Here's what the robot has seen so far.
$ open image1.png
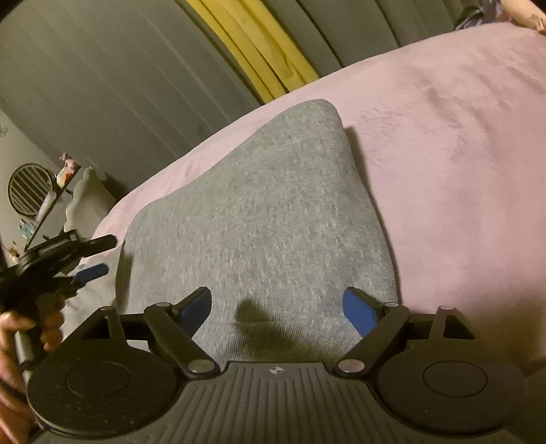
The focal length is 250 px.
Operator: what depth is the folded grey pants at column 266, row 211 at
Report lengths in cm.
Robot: 20.5
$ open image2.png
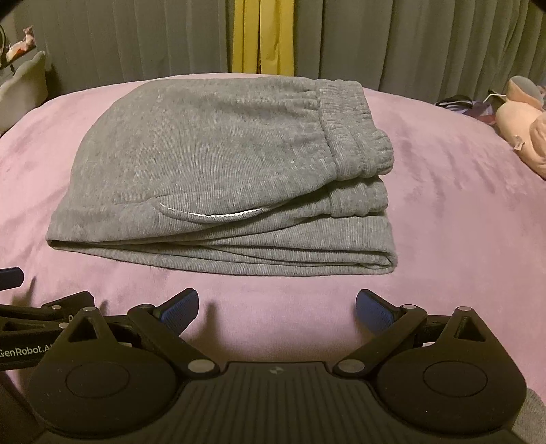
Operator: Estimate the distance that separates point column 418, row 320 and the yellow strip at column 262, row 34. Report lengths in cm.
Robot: 112.8
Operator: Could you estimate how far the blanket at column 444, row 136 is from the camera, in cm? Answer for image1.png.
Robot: 18.4
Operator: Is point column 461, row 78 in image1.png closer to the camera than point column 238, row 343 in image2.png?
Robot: Nope.
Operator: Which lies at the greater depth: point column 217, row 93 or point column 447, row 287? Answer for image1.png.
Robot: point column 217, row 93
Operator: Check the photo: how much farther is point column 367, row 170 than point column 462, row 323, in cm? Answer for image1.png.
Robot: 14.4
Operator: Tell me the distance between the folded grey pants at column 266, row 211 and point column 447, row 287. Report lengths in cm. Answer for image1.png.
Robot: 14.5
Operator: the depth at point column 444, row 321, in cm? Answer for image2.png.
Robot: 8.1
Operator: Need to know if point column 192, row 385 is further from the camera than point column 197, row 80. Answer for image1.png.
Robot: Nope.
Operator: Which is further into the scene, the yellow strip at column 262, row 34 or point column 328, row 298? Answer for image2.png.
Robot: yellow strip at column 262, row 34
